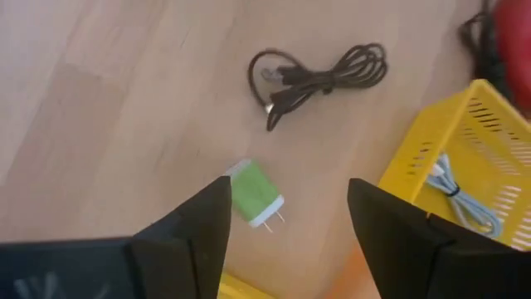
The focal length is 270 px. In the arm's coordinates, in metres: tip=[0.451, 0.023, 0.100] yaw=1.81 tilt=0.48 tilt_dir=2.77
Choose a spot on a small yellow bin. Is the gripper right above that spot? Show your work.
Small yellow bin: at (470, 127)
Where the gripper would land: (248, 179)
Error right in the image ≈ 0.206 m
Error up in the image ≈ 0.041 m
Image right, in the arm's axes = (cos(yaw), sin(yaw)) = (cos(1.81), sin(1.81)) = (-0.237, 0.972)
Image up, in the arm's axes = (-sin(yaw), cos(yaw)) = (-0.972, -0.237)
Move = error right * image right + error up * image up = 0.206 * (-0.237, 0.972) + 0.041 * (-0.972, -0.237) = (-0.089, 0.191) m
New position = tip + move = (0.451, 0.023) + (-0.089, 0.191) = (0.362, 0.214) m
Length of the move = sqrt((-0.089)^2 + 0.191^2) = 0.211 m
Lined up (within 0.02 m)? 0.211 >= 0.02, so no
